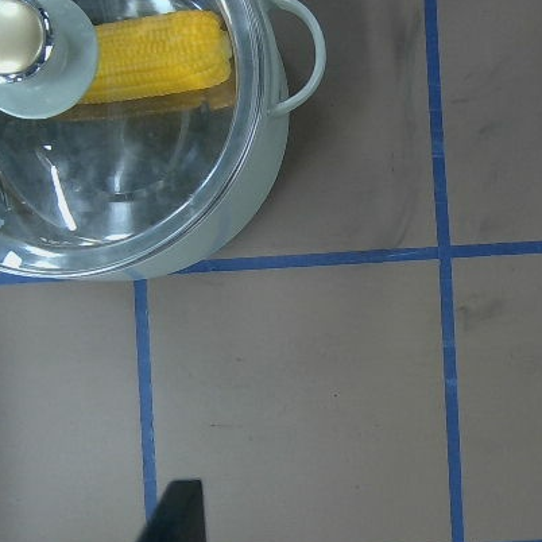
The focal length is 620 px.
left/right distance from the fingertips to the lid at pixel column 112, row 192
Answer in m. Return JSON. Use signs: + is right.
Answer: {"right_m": -0.179}
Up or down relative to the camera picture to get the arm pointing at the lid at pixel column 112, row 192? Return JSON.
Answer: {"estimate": "up"}
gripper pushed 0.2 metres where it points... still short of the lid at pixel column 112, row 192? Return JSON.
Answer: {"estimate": true}
